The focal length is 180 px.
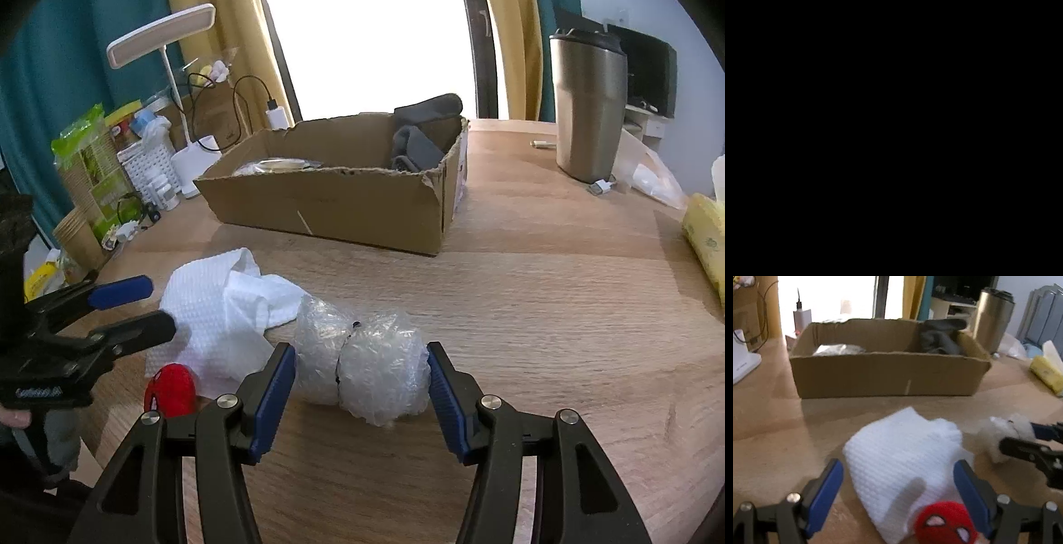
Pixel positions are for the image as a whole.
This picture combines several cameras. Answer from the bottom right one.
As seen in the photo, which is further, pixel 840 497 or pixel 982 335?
pixel 982 335

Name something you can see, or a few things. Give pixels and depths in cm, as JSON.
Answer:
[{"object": "white waffle-weave cloth", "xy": [900, 461], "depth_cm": 13.8}, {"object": "red plush keychain", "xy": [946, 525], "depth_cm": 10.6}]

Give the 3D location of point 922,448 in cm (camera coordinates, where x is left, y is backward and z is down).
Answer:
(-2.1, -14.9, 3.2)

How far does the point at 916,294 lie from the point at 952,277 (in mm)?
907

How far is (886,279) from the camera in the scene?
3.359ft

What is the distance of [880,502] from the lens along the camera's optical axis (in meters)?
0.120

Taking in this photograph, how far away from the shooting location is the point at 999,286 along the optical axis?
1.418 m

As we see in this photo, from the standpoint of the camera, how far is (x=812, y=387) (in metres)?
0.205

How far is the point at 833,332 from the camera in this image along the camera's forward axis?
269mm

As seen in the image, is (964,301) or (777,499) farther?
(964,301)

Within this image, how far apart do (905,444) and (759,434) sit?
0.173 m

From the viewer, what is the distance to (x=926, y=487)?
0.434 ft

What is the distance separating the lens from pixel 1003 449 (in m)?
0.152

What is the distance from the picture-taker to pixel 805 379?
0.634 feet

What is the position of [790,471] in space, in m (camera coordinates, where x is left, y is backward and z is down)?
(0.105, -0.146, 0.059)

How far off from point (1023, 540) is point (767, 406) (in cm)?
34.8

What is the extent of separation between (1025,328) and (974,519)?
226.6cm

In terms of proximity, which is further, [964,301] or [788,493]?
[964,301]
